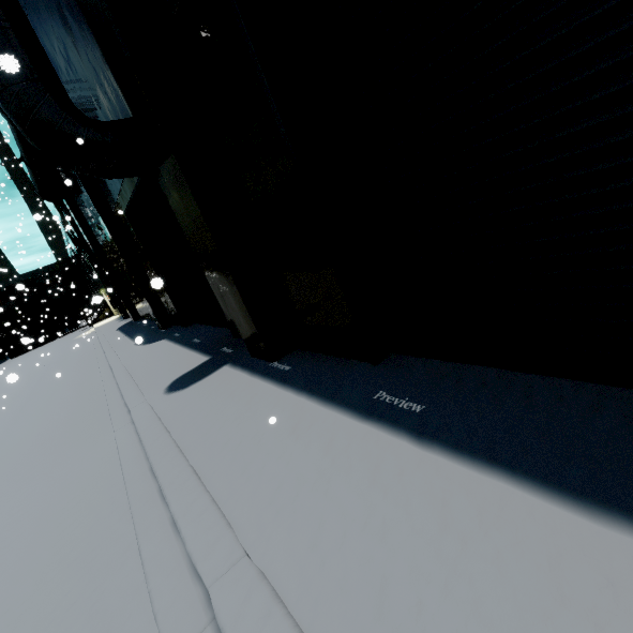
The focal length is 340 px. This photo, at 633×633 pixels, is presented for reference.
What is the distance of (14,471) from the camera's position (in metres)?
6.72

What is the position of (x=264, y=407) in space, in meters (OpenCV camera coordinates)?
(-0.71, 1.22, 4.61)

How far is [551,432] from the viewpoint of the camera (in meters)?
2.57

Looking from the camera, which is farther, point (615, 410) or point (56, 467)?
point (56, 467)

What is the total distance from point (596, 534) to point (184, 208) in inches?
238

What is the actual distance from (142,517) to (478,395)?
3.73 metres

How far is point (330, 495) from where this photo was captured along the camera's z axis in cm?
281

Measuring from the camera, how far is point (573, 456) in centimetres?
234

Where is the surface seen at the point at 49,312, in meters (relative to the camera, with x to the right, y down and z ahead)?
(-34.14, -0.59, 42.93)

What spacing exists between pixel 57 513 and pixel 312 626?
4.54 metres

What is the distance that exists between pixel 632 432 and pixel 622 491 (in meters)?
0.52

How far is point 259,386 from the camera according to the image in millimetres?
5273

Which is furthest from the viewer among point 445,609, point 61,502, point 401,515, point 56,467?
point 56,467

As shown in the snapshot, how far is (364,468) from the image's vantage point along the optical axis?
2946mm

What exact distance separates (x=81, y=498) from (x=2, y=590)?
3.92 feet

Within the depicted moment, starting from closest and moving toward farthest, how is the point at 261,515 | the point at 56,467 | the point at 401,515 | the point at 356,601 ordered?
the point at 356,601
the point at 401,515
the point at 261,515
the point at 56,467

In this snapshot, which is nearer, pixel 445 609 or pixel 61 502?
pixel 445 609

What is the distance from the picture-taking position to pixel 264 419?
170 inches

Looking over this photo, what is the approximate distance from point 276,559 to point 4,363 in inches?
2001

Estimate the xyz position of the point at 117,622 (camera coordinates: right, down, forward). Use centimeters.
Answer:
(-162, 248, 280)

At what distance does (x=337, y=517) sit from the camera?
2.58m

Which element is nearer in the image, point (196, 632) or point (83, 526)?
point (196, 632)

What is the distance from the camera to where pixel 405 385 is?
385 centimetres
